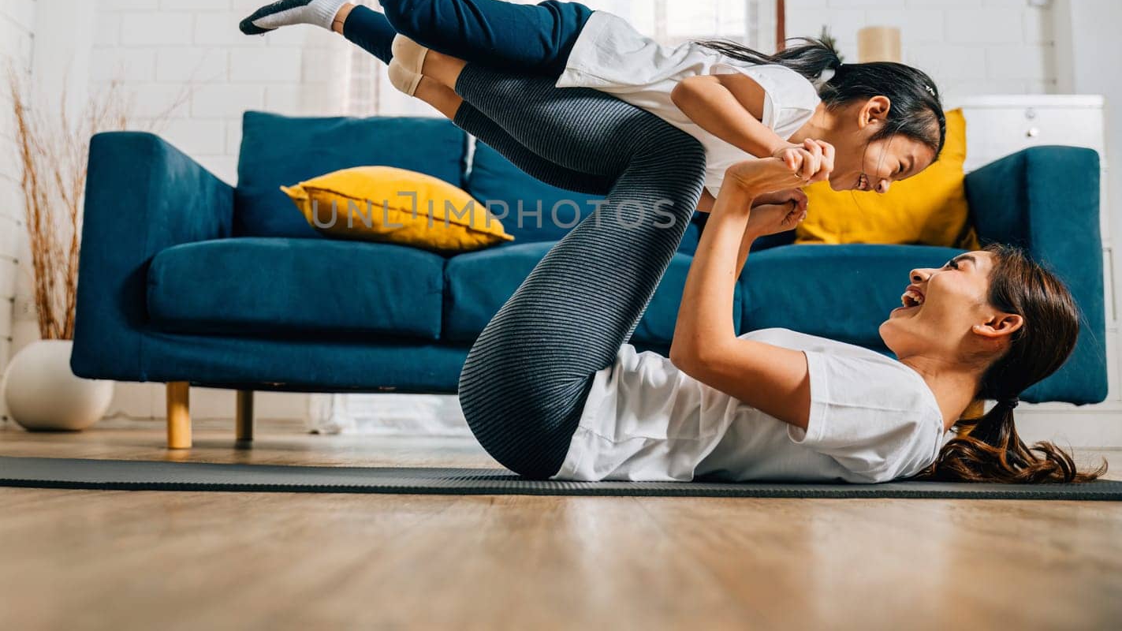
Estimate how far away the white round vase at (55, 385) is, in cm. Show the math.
Opposite edges: (2, 385), (114, 385)
Physical span ≈ 34.8 cm
Span in the image = 114 - 2 = 112 px
Focal length ≈ 1030 px
Distance from the camera = focal length * physical span / span in the image = 1030 * 34.8 / 112 = 320.0 cm
